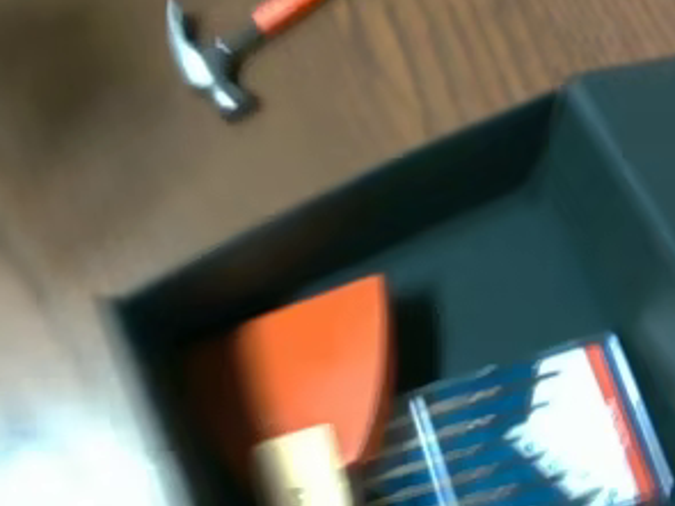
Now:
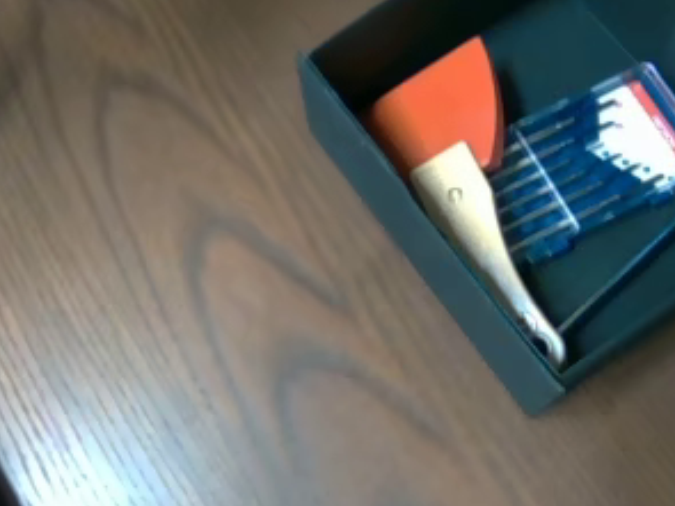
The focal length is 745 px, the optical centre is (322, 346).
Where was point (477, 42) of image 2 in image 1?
[374, 281]
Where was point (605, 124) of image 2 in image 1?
[539, 404]
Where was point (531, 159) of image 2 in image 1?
[428, 438]
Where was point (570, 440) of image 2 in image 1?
out of view
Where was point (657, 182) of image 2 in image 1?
[592, 500]
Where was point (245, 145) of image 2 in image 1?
[90, 337]
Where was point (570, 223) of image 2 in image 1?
out of view
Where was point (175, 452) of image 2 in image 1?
out of view
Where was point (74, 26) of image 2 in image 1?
out of view
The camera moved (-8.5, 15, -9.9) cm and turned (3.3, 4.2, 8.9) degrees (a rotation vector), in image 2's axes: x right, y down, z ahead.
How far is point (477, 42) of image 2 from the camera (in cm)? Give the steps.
In image 1: (374, 281)
Lens distortion: small
Without the rotation = (374, 281) rotated by (-3.3, -4.2, -8.9) degrees = (312, 321)
Parallax in y = 321 - 42 = 279 px
Pixels from centre = 321 - 346 = -25 px
Depth = (focal length · move down - pixels from centre · move ahead) / parallax = (745 · 15 - (-25) · (-9.9)) / 279 = (11175 - 247.5) / 279 = 10927.5 / 279 = 39.2 cm
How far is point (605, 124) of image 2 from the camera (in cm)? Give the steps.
In image 1: (539, 404)
Lens distortion: small
Without the rotation = (539, 404) rotated by (-3.3, -4.2, -8.9) degrees = (491, 416)
Parallax in y = 416 - 124 = 292 px
Pixels from centre = 416 - 346 = 70 px
Depth = (focal length · move down - pixels from centre · move ahead) / parallax = (745 · 15 - 70 · (-9.9)) / 292 = (11175 - (-693)) / 292 = 11868 / 292 = 40.6 cm
